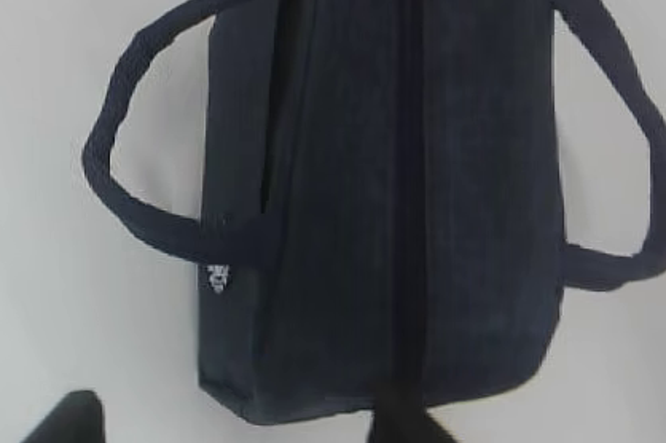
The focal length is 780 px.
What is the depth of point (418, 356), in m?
0.276
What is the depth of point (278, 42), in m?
0.320
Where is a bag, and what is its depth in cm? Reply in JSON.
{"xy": [376, 239], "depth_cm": 28.1}
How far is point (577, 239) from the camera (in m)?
0.474
